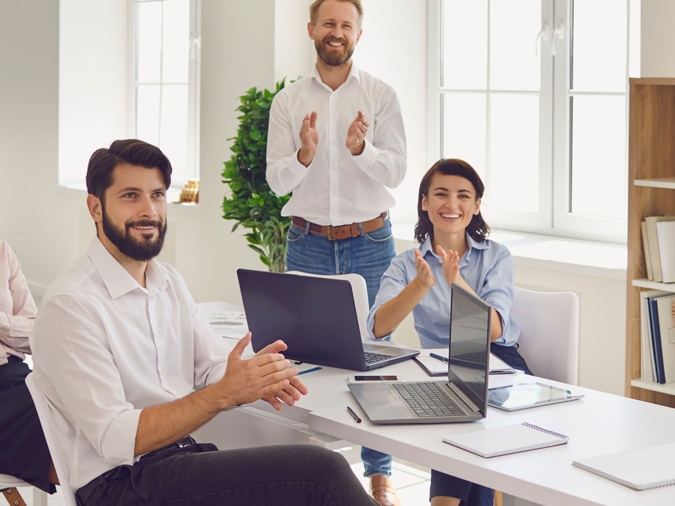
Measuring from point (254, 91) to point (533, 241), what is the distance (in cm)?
142

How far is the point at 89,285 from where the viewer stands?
8.46 ft

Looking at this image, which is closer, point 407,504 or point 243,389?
point 243,389

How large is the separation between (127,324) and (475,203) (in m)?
1.17

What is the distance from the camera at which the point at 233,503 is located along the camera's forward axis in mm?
2402

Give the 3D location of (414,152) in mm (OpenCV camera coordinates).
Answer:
(383, -500, 5781)

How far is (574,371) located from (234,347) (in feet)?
3.34

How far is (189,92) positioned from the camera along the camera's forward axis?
24.4 ft

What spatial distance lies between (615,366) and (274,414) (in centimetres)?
207

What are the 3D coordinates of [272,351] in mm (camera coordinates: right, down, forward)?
(-140, 211, 2541)

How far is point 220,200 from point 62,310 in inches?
147

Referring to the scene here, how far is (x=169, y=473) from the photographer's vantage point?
2.44 meters

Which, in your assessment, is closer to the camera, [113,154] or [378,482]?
[113,154]

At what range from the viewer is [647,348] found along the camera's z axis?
397 cm

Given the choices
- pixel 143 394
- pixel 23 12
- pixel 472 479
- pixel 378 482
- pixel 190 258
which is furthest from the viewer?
pixel 23 12

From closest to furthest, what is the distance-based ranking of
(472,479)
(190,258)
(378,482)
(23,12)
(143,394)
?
(472,479), (143,394), (378,482), (190,258), (23,12)

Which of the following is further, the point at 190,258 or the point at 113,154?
the point at 190,258

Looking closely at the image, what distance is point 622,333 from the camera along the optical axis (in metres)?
4.41

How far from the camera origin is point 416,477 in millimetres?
4418

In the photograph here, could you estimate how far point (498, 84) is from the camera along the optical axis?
5439 mm

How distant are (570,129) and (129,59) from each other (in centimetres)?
399

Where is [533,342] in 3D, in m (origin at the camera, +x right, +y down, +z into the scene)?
(0.58, 0.26, 3.46)

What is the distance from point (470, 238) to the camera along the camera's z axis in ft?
11.2
